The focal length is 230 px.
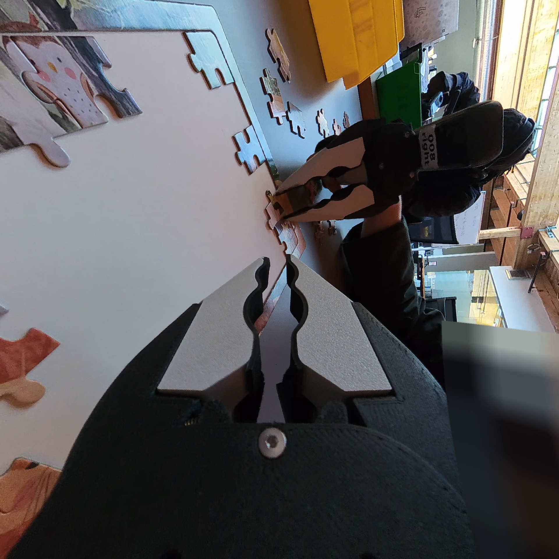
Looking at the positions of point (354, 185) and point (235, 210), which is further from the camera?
point (354, 185)

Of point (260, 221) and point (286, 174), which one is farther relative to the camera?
point (286, 174)

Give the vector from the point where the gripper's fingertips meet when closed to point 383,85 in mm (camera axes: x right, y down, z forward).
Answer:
(288, -522, 497)

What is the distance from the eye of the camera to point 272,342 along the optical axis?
0.23 metres

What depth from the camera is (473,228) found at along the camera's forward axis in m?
3.51

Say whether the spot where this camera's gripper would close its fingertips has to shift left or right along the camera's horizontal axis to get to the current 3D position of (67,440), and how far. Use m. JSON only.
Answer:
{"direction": "left", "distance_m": 0.086}

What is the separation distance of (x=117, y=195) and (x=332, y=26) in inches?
15.82

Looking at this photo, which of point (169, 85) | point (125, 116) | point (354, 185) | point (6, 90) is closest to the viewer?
point (6, 90)

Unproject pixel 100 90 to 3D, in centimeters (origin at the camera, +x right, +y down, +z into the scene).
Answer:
(-8.4, -8.8, 10.9)

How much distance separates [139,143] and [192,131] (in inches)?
1.67

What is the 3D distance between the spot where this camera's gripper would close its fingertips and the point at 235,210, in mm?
62

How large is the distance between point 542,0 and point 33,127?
758.0 cm

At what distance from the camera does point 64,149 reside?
0.321 ft

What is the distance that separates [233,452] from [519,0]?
7.56 m

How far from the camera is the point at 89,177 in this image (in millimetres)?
105

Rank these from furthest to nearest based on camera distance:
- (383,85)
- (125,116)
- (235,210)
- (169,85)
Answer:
1. (383,85)
2. (235,210)
3. (169,85)
4. (125,116)

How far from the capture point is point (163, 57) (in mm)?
137

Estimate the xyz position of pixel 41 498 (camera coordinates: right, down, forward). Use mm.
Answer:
(-90, 82, 88)

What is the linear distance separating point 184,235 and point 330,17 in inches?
15.44

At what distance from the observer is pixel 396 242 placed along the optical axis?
14.51 inches

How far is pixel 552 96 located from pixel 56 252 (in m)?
7.60

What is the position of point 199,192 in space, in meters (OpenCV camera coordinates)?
(-0.053, -0.058, 0.156)

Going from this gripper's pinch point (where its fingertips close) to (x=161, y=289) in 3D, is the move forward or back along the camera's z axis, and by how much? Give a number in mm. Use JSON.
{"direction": "back", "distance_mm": 21}

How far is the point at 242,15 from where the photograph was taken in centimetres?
19.9

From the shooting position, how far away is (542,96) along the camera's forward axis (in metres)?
4.69

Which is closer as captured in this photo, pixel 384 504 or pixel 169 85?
pixel 384 504

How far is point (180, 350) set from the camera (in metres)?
0.08
